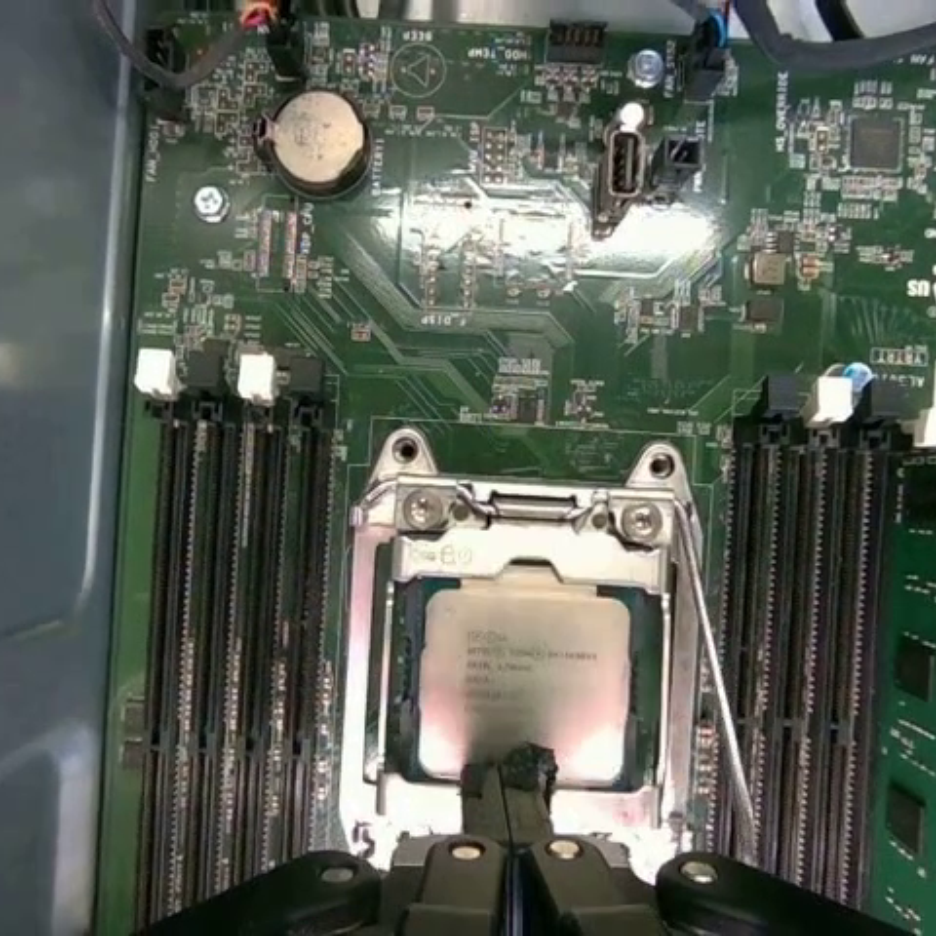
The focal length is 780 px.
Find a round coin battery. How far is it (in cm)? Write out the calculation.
Position in the image: (316, 139)
Opposite edges: (280, 104), (357, 181)
Span in the image = √((357 - 280)² + (181 - 104)²) = 109 px
Actual span ≈ 2.3 cm
Distance from the camera = focal length · actual span / span in the image = 780 · 2.3 / 109 = 16.5 cm
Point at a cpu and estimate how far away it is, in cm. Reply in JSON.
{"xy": [527, 654], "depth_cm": 16.2}
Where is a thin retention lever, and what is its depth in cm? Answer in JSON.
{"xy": [712, 662], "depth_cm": 16.8}
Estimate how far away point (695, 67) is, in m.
0.163
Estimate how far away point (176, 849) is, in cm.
16.8
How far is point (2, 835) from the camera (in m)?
0.143
